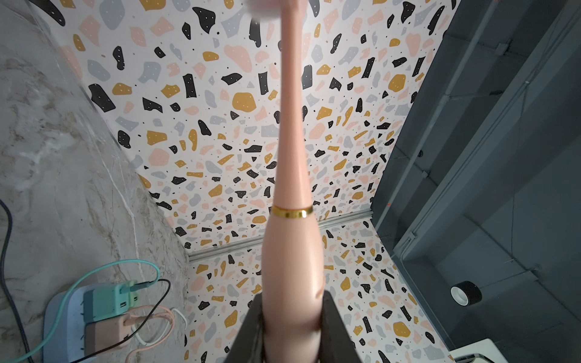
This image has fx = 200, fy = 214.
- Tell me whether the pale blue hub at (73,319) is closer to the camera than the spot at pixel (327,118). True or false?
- True.
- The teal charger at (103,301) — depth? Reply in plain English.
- It's about 29.3 centimetres away.
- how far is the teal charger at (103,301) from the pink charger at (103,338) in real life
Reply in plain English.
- They're about 4.5 centimetres apart.
